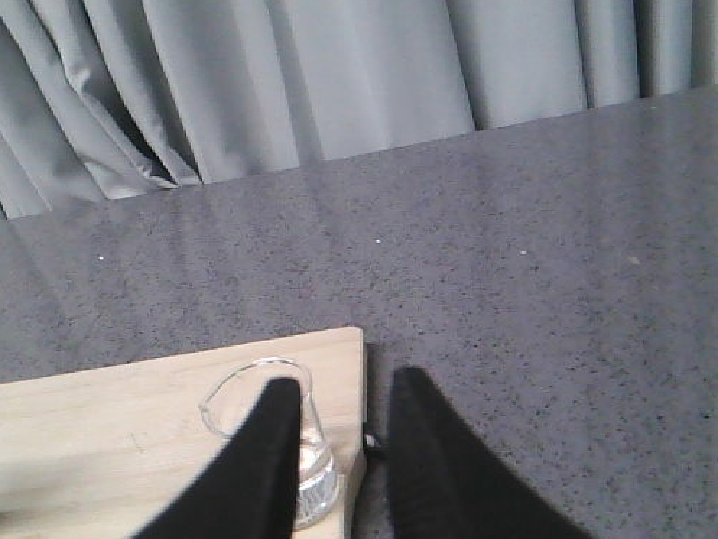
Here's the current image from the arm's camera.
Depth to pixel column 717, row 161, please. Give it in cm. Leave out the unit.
54.9
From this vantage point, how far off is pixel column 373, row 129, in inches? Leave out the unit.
28.5
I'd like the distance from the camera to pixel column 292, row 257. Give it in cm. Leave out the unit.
57.0
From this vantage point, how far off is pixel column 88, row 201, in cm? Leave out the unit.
77.5
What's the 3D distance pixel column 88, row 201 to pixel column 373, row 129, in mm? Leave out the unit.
324
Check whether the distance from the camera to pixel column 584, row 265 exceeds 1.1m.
No
